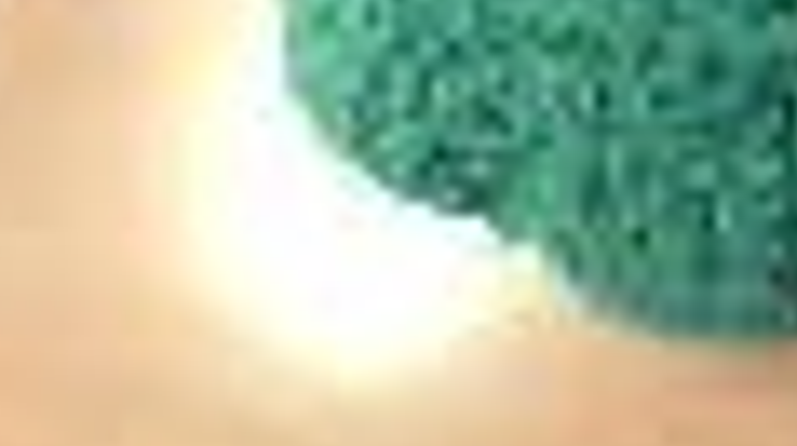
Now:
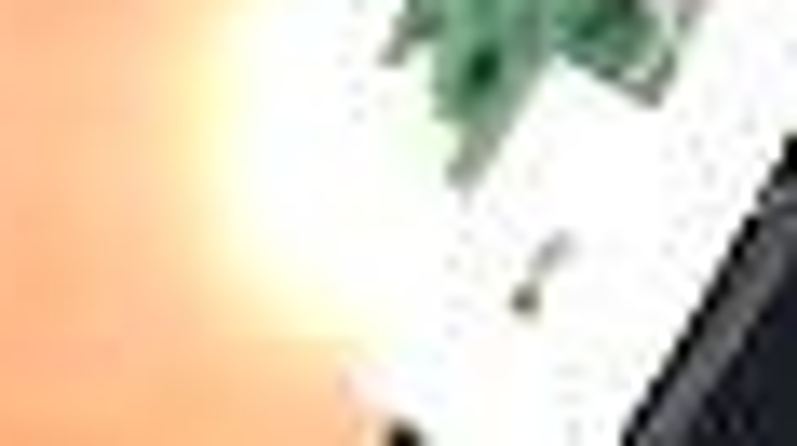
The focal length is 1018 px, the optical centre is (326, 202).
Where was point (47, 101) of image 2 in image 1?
[162, 47]
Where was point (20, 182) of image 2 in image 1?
[139, 111]
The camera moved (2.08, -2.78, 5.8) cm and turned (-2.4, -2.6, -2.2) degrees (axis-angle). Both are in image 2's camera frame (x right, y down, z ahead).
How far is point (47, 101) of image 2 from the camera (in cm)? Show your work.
In image 1: (162, 47)
Lens distortion: small
Corrected for the turn = (162, 47) rotated by (2.4, 2.6, 2.2) degrees = (215, -1)
Parallax in x = 215 - 47 = 168 px
Pixels from centre = 215 - 326 = -111 px
Depth = (focal length × move right - pixels from centre × move ahead) / parallax = (1018 × 2.08 - (-111) × 5.8) / 168 = (2117.44 - (-643.8)) / 168 = 2761.24 / 168 = 16.4 cm
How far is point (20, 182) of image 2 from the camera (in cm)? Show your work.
In image 1: (139, 111)
Lens distortion: small
Corrected for the turn = (139, 111) rotated by (2.4, 2.6, 2.2) degrees = (190, 62)
Parallax in x = 190 - 20 = 170 px
Pixels from centre = 190 - 326 = -136 px
Depth = (focal length × move right - pixels from centre × move ahead) / parallax = (1018 × 2.08 - (-136) × 5.8) / 170 = (2117.44 - (-788.8)) / 170 = 2906.24 / 170 = 17.1 cm
